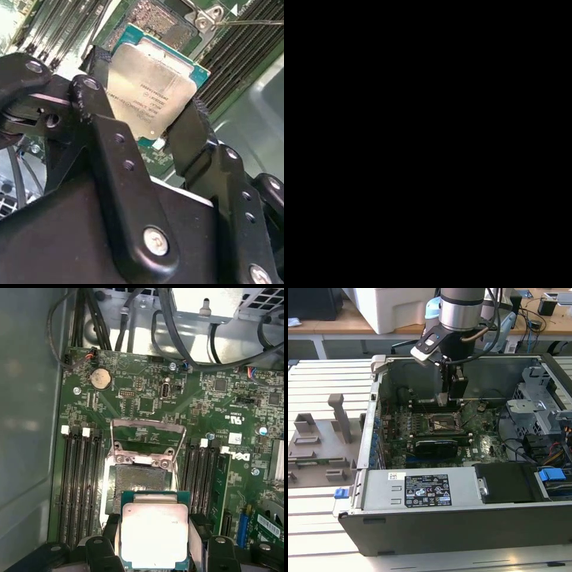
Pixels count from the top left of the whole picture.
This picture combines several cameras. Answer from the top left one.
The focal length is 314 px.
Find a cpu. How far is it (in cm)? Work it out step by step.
Pixel: (151, 87)
Edge pixels: (110, 61), (180, 111)
Size in pixels = sqrt((180 - 110)^2 + (111 - 61)^2) = 86 px
Real size: about 4.3 cm
Depth = focal length * real size / size in pixels = 314 * 4.3 / 86 = 15.7 cm
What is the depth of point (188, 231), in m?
0.08
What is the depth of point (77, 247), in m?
0.06
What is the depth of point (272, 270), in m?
0.07
